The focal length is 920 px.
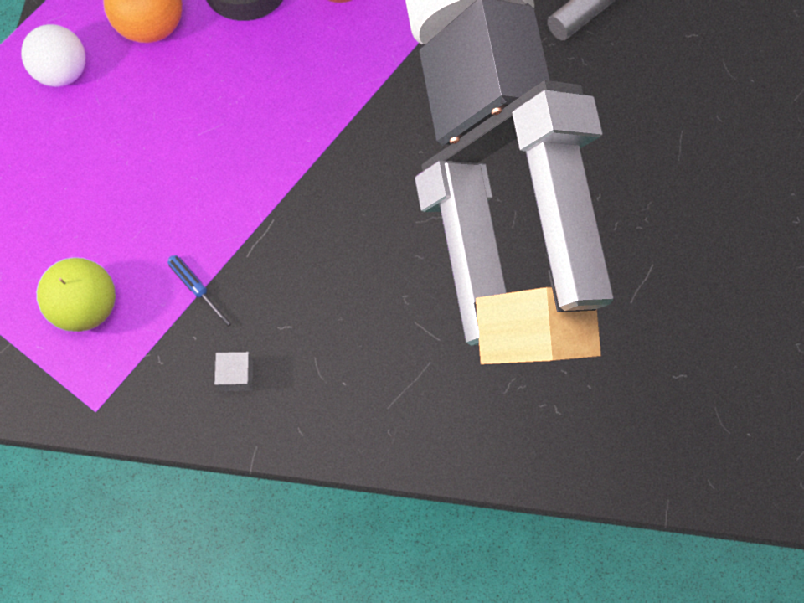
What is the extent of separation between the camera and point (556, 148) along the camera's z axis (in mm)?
413

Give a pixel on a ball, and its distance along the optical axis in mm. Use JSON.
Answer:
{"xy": [54, 55], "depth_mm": 846}

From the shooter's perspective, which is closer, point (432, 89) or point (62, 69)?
point (432, 89)

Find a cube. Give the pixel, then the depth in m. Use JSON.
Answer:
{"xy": [234, 372], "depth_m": 0.775}

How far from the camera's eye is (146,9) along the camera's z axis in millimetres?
853

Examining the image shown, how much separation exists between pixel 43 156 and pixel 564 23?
514 mm

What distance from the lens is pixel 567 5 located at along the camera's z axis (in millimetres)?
893

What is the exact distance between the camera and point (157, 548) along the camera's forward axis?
5.194 feet

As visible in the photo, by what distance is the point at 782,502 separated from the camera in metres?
0.766

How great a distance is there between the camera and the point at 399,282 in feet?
2.719

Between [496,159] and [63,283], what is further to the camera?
[496,159]

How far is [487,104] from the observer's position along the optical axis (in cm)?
43.2

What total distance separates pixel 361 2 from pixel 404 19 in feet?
0.157

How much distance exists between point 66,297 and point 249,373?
16.3 cm

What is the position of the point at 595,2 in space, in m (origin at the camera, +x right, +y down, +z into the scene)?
(0.189, -0.292, 0.894)

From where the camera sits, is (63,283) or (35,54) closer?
(63,283)

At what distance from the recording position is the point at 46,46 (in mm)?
844

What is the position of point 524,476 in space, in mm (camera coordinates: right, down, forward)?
(103, 148, 773)

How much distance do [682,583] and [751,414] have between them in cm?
87.9
